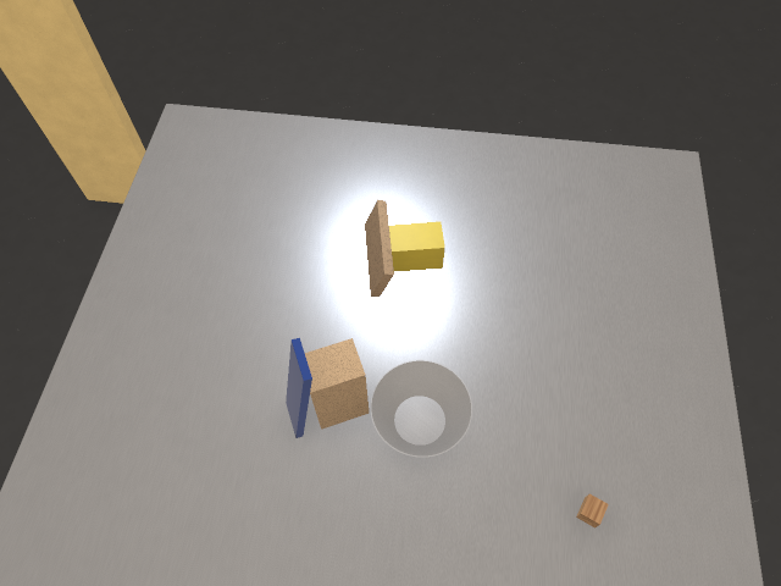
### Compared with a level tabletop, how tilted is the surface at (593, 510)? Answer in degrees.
1

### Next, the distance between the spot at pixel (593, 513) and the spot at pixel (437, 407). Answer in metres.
0.277

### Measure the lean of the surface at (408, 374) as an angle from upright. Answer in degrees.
28

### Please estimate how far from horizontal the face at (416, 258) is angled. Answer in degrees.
90

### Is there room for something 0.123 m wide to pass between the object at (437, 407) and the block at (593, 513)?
Yes.

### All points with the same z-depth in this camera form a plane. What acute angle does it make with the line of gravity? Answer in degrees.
60

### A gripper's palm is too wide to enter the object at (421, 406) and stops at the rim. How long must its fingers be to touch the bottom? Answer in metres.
0.062

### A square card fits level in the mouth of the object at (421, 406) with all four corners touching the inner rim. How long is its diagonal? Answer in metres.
0.150

